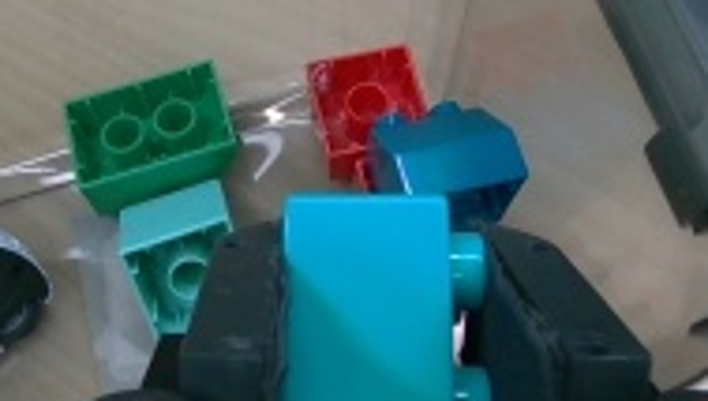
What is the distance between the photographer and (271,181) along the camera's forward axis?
0.864 ft

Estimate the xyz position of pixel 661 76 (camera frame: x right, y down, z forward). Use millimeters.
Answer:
(51, -21, 141)

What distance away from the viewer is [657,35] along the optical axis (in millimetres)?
139

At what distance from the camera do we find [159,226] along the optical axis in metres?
0.224

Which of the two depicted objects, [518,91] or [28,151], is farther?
[28,151]

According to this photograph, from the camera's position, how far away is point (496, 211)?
0.213m

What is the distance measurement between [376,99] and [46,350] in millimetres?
126

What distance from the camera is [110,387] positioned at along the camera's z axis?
23.8 cm

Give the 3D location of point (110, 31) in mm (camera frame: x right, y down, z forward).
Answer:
(-87, -60, 287)

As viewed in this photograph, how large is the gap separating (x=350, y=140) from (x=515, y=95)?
0.055m

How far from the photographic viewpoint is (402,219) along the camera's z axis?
9.6 cm

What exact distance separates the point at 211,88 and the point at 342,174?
0.049m

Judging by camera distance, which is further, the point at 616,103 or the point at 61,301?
the point at 61,301

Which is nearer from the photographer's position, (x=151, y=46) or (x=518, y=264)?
(x=518, y=264)

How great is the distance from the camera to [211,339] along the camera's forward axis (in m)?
0.075

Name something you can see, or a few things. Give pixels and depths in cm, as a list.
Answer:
- dark blue brick (451, 155): 20.6 cm
- red brick (368, 103): 24.4 cm
- turquoise brick (368, 339): 9.2 cm
- pale green brick (174, 252): 22.4 cm

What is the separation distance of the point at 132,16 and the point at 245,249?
215mm

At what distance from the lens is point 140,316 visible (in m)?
0.246
